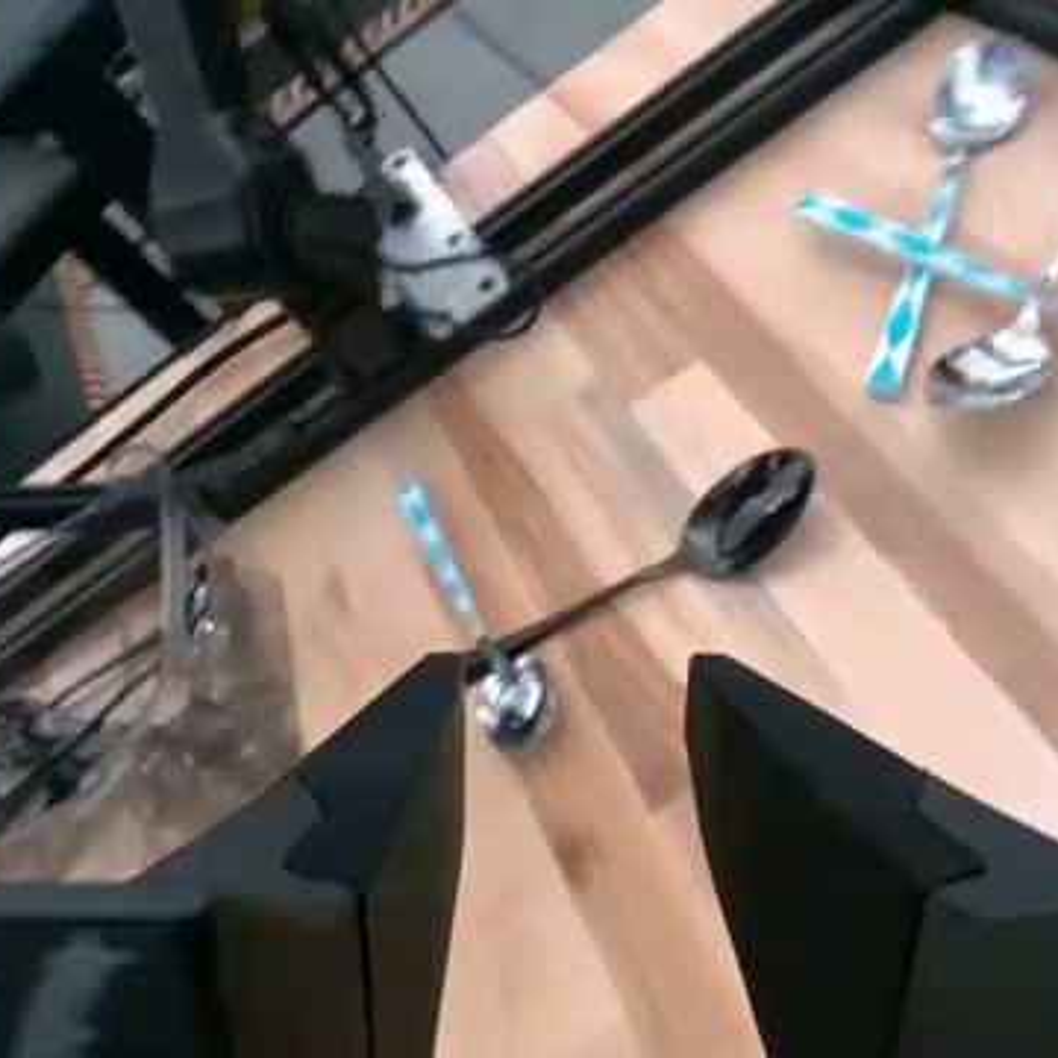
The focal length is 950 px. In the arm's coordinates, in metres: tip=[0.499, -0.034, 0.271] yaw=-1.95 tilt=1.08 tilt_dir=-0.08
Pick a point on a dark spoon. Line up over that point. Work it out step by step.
Dark spoon: pixel (747, 515)
Where the gripper would land: (930, 1047)
Error right in the image ≈ -0.018 m
Error up in the image ≈ 0.193 m
Image right, in the arm's axes = (cos(yaw), sin(yaw)) = (cos(-1.95), sin(-1.95)) = (-0.370, -0.929)
Image up, in the arm's axes = (-sin(yaw), cos(yaw)) = (0.929, -0.370)
Move = error right · image right + error up · image up = -0.018 · (-0.370, -0.929) + 0.193 · (0.929, -0.370) = (0.186, -0.055) m
Target = tip + move = (0.499, -0.034) + (0.186, -0.055) = (0.685, -0.089) m
Distance to move = √(0.186² + (-0.055)²) = 0.194 m
Lined up before the move (within 0.02 m)? 0.194 ≥ 0.02, so no
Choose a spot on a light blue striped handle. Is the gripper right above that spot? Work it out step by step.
Light blue striped handle: pixel (824, 210)
Where the gripper would land: (930, 1047)
Error right in the image ≈ 0.048 m, after correcting for the viewing angle (in raw pixels, the point is left of the landing spot)
Error up in the image ≈ 0.353 m
Image right, in the arm's axes = (cos(yaw), sin(yaw)) = (cos(-1.95), sin(-1.95)) = (-0.370, -0.929)
Image up, in the arm's axes = (-sin(yaw), cos(yaw)) = (0.929, -0.370)
Move = error right · image right + error up · image up = 0.048 · (-0.370, -0.929) + 0.353 · (0.929, -0.370) = (0.310, -0.175) m
Target = tip + move = (0.499, -0.034) + (0.310, -0.175) = (0.809, -0.209) m
Distance to move = √(0.310² + (-0.175)²) = 0.356 m
Lined up (within 0.02 m)? 0.356 ≥ 0.02, so no
